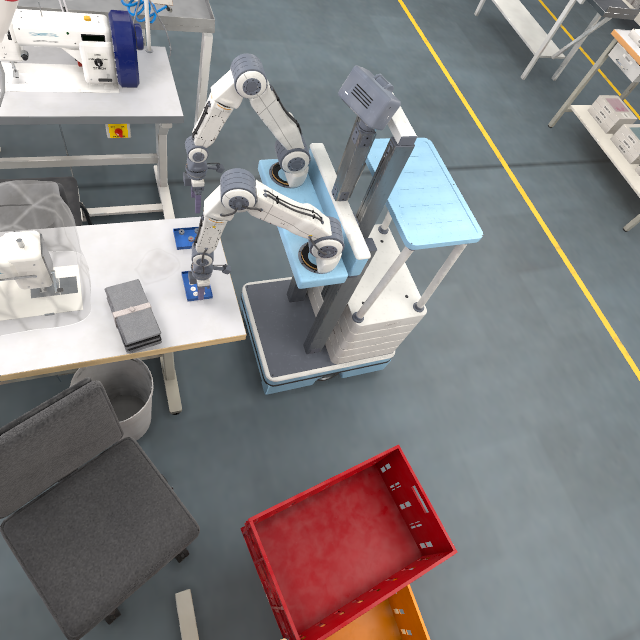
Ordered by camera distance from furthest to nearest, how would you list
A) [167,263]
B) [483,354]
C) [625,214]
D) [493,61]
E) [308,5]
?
[493,61] > [308,5] > [625,214] > [483,354] > [167,263]

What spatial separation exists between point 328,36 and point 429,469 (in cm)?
371.0

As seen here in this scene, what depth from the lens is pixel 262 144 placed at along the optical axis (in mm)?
3283

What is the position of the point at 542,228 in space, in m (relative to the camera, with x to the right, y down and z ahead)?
(1.670, -0.687, 3.564)

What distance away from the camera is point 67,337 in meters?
1.52

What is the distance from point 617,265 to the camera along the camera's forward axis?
356.2 centimetres

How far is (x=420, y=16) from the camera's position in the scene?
4.74 meters

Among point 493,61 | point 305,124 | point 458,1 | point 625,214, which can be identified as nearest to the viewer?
point 305,124

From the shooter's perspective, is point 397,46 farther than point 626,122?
Yes

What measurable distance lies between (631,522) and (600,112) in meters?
3.33

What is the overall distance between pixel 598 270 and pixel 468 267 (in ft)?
3.58

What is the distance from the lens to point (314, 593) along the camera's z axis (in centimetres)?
166.9

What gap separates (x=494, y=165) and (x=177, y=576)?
11.670 ft

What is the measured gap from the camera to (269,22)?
4.04 m

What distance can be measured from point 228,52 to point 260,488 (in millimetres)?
3269

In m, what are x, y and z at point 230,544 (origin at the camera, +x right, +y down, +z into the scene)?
(-0.382, 0.957, 2.025)

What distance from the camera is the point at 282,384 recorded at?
2272mm

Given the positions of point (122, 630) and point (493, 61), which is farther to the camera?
point (493, 61)

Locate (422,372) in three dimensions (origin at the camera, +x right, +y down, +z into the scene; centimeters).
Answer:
(57.9, 29.7, 268.2)

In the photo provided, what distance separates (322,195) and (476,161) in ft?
8.42

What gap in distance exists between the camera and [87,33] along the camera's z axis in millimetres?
1889

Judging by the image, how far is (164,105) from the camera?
2.12m

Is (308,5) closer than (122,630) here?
No
